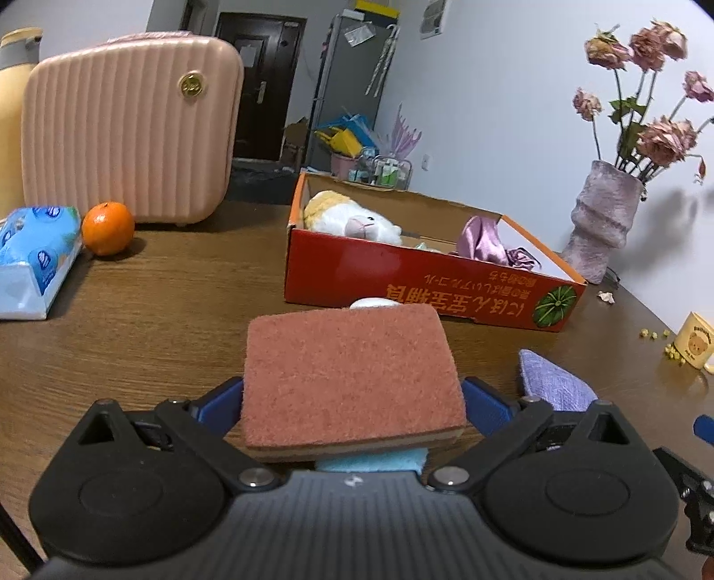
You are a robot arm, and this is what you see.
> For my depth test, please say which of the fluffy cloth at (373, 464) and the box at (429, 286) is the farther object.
I think the box.
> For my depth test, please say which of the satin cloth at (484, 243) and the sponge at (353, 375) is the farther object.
I think the satin cloth.
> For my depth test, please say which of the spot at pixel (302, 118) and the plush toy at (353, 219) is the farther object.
I think the spot at pixel (302, 118).
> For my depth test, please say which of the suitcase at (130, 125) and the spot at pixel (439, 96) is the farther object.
I think the spot at pixel (439, 96).
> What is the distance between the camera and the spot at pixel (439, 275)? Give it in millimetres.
I'd say 287 millimetres.
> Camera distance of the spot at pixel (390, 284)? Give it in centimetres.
About 28.9 centimetres.
